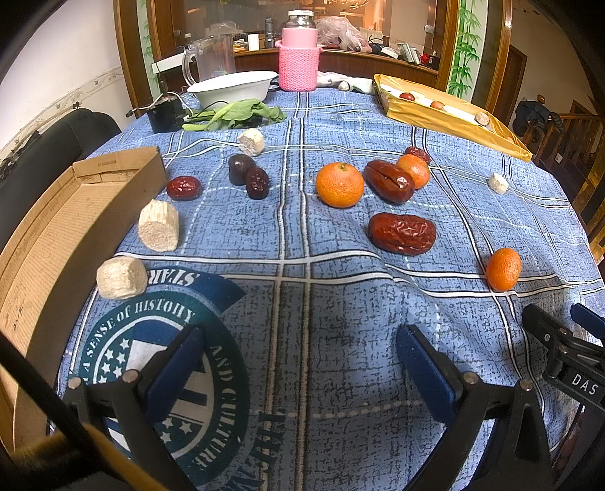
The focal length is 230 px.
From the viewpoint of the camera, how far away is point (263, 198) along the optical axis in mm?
167

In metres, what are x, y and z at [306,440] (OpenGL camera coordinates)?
(0.003, -0.078, -0.078)

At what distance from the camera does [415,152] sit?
0.197 meters

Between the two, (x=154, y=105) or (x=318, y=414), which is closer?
(x=318, y=414)

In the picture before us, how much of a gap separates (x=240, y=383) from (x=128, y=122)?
1555 mm

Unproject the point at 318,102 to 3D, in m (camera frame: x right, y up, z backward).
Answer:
(0.029, 0.246, -0.303)

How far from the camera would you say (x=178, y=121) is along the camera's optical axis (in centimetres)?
26.1

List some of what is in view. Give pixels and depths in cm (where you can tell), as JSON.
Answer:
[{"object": "clear jug", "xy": [212, 59]}, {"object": "blue checked tablecloth", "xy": [340, 302], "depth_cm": 11.8}, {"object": "small orange", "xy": [503, 269]}, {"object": "big orange", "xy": [339, 184], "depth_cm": 14.8}, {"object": "white bowl", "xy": [233, 89], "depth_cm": 25.1}, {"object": "large date", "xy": [402, 232], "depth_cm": 12.6}]

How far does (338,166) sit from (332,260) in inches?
2.63

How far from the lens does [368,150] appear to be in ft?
0.725

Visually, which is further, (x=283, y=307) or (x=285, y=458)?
(x=283, y=307)

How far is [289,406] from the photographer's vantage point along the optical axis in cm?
8.8

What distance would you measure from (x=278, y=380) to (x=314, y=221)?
10.1 centimetres

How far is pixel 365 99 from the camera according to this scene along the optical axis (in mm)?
348

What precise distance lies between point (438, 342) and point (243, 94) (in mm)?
365

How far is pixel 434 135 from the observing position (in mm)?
226

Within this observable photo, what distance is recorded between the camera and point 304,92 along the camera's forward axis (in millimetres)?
364

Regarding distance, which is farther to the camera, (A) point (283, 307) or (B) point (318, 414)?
(A) point (283, 307)
